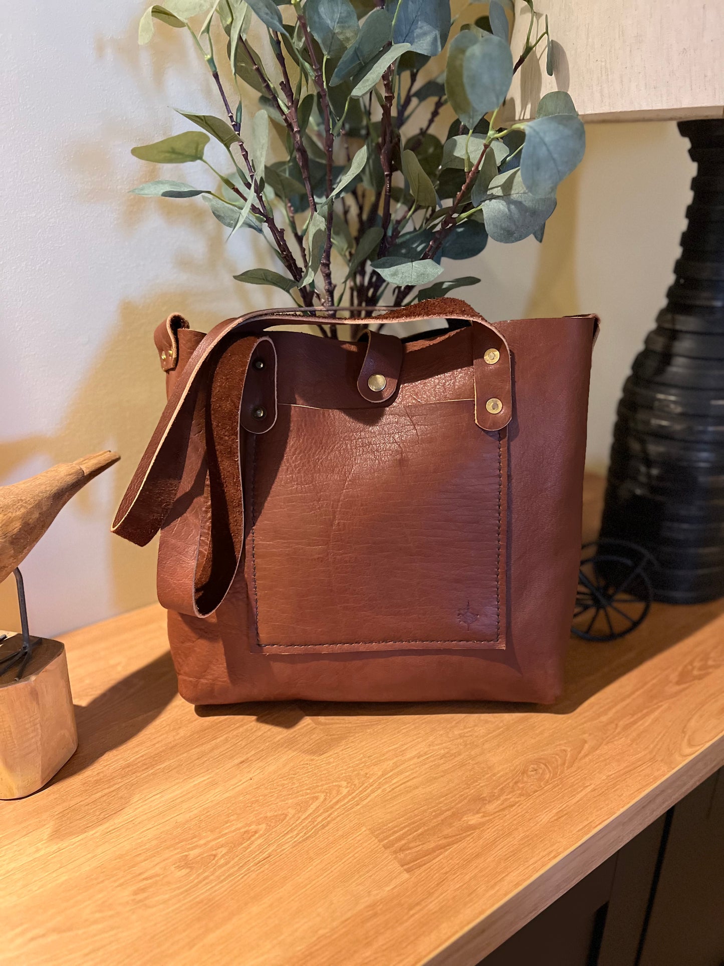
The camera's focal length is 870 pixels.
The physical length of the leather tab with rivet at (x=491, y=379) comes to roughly 8 cm.
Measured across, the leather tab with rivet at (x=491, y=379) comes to 3 cm.
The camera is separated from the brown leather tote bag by 70 cm.
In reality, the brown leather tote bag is 31 cm wide.
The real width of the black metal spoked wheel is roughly 11 cm.
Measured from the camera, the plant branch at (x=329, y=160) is 74 cm away.
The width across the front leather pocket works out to 21 cm.
